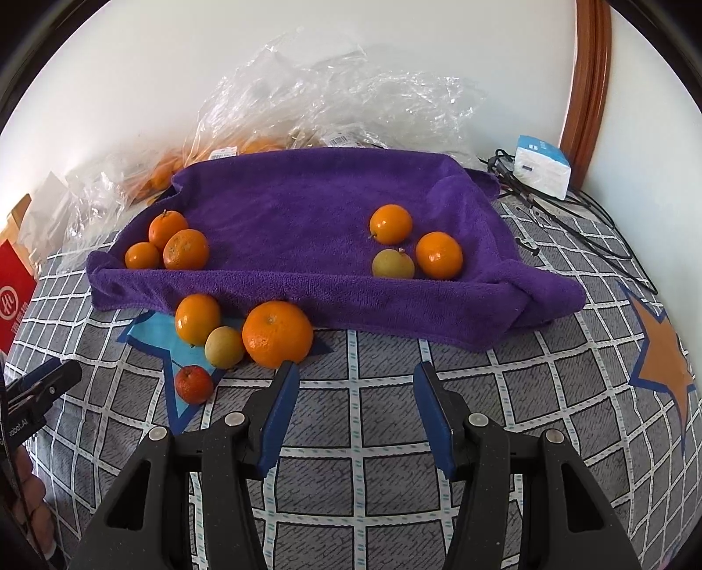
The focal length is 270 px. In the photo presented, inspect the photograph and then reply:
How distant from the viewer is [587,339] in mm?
140

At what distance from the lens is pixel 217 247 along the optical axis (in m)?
0.213

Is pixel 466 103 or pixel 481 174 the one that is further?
pixel 466 103

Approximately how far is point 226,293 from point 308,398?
0.080 meters

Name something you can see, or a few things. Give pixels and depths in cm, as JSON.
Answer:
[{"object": "checked cover", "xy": [386, 487], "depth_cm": 10.6}, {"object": "purple towel", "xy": [307, 206], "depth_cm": 24.9}, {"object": "big orange", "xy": [277, 333], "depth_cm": 13.5}]

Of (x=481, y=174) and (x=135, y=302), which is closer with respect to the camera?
(x=135, y=302)

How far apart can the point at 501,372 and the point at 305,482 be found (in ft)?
0.411

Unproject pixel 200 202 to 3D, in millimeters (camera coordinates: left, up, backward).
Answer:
(185, 115, -268)

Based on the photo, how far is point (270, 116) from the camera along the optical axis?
1.065 ft

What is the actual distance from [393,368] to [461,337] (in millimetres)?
44

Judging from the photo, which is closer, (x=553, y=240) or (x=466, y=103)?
(x=553, y=240)

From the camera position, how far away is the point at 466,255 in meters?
0.189

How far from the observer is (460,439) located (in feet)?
0.221

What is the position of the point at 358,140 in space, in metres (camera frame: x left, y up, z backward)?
(-0.003, 0.200, -0.301)

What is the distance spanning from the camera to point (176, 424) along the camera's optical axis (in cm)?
12.0

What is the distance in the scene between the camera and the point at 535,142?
0.310 meters

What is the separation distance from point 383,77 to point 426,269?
0.300 metres

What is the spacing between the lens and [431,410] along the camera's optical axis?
85 mm
